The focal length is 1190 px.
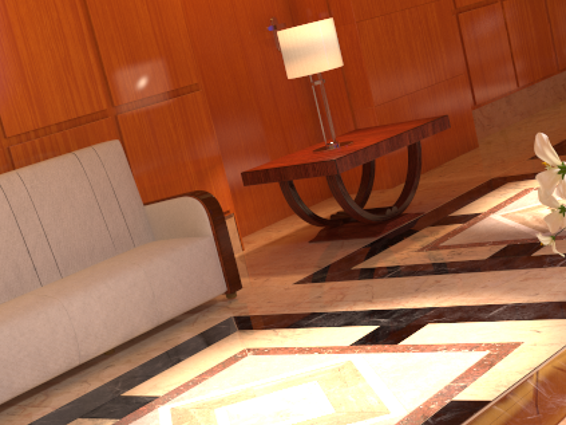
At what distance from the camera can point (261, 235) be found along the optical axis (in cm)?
793

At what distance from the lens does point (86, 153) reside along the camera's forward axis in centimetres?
610

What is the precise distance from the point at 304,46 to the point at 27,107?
1.64 m

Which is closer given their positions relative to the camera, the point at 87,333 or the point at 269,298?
the point at 87,333

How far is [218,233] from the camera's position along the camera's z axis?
6.09 meters

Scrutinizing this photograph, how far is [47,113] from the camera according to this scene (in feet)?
20.7

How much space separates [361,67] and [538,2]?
316 centimetres

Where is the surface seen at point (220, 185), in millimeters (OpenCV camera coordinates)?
(-389, -163, 7324)

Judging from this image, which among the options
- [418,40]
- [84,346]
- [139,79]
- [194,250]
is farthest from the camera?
[418,40]

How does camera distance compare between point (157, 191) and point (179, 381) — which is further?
point (157, 191)

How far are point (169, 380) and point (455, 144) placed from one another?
15.9 ft

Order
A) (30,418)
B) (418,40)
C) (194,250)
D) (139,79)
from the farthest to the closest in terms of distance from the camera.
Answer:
(418,40) > (139,79) > (194,250) > (30,418)

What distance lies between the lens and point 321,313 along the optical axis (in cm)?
545

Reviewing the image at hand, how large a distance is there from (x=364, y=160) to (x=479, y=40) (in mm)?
3672

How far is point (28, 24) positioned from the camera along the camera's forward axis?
627cm

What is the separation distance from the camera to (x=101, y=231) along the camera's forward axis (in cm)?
602

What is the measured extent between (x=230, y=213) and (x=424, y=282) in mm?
2123

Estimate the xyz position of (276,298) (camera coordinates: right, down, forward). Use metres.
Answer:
(-0.03, 0.43, 5.97)

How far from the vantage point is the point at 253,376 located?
15.4ft

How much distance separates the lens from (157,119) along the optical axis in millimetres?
6953

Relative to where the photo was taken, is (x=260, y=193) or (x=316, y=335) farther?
(x=260, y=193)

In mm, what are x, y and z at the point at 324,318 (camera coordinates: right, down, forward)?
(187, 478, 5338)

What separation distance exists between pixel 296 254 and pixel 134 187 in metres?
1.17
